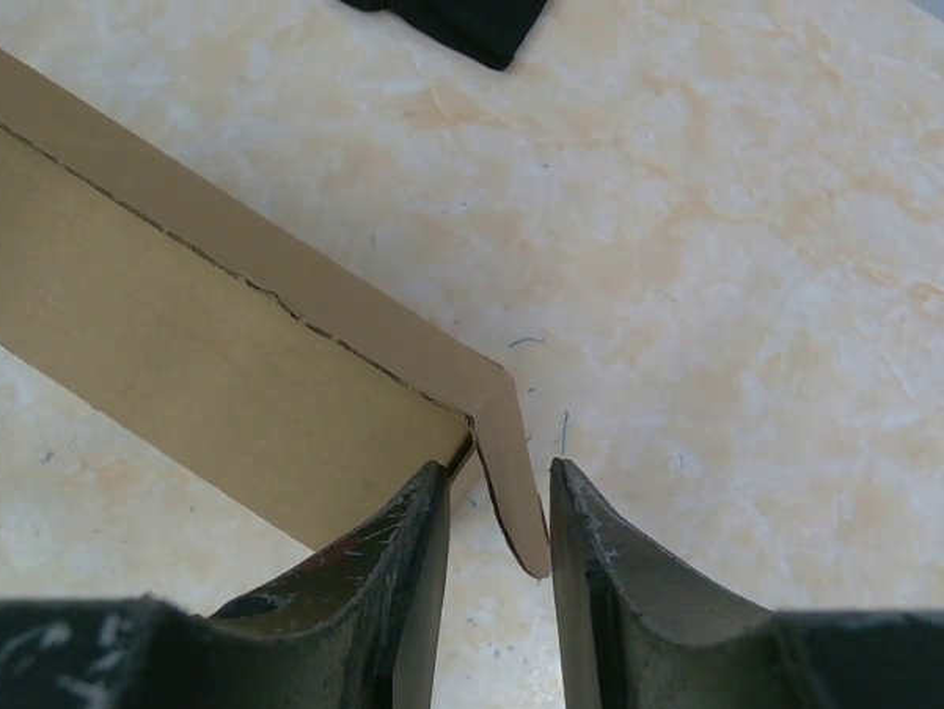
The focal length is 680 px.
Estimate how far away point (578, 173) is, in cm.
40.3
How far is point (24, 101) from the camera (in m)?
0.180
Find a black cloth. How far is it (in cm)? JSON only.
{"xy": [473, 32], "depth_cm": 40.3}
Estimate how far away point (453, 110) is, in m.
0.405
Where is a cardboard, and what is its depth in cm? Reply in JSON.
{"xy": [231, 346], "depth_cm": 18.1}
